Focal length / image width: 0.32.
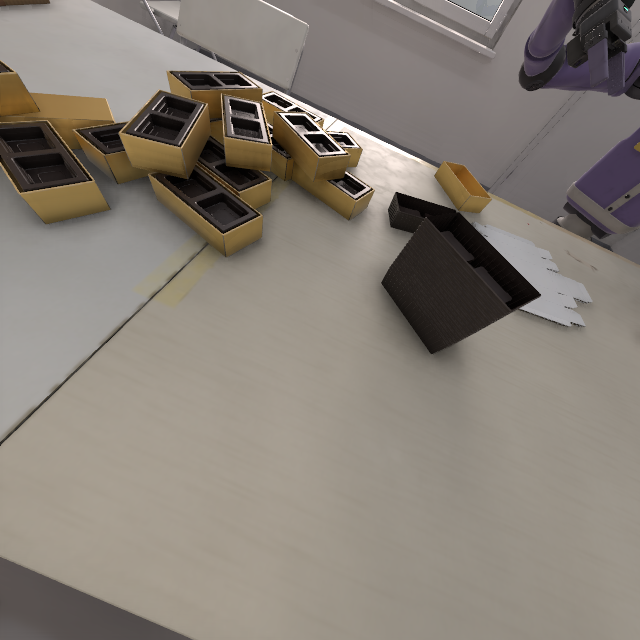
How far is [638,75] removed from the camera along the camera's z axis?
525 mm

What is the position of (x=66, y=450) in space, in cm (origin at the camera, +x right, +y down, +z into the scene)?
(-17.8, 9.1, 16.4)

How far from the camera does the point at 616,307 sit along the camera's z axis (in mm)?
454

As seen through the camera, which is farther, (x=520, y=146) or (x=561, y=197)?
(x=561, y=197)

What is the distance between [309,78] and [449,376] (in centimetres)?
298.3

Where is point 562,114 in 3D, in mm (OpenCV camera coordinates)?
(1876, -1589, 1806)

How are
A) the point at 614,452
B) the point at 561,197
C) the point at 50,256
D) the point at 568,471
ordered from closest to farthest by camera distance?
the point at 50,256 → the point at 568,471 → the point at 614,452 → the point at 561,197

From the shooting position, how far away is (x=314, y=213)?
1.200 ft

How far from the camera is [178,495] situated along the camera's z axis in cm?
16.6

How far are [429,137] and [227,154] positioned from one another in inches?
104.91

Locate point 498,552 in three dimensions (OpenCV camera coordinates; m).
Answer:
(0.152, 0.197, 0.198)

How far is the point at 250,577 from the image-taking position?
0.510 feet

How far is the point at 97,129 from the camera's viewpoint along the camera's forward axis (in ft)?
0.942

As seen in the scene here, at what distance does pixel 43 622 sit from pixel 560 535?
40.4cm

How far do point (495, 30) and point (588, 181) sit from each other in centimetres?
204.2

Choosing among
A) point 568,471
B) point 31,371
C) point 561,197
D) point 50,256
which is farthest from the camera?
point 561,197

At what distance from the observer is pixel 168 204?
11.29 inches

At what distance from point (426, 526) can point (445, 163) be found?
0.638 meters

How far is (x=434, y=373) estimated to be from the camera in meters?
0.272

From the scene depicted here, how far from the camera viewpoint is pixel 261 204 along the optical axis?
1.118 feet

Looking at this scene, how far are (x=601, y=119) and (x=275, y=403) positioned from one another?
10.212 feet

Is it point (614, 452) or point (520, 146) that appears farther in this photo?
point (520, 146)

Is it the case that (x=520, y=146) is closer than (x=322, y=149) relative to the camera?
No
